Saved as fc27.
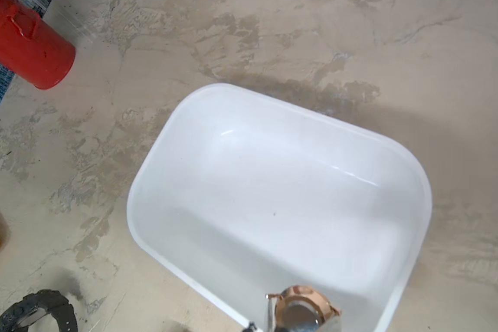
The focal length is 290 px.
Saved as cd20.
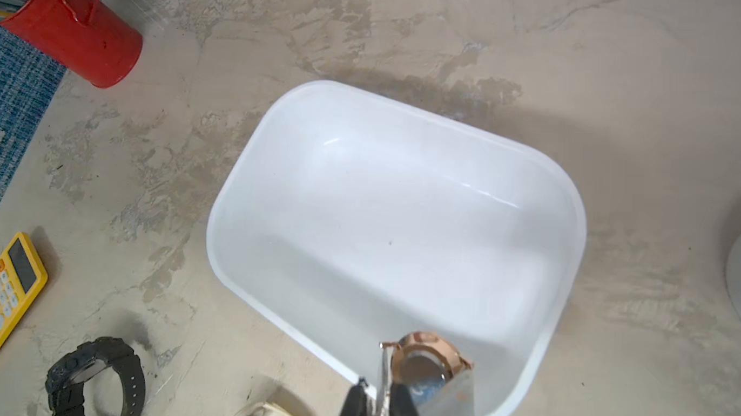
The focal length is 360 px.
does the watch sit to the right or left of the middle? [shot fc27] Left
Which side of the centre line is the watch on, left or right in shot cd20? Left
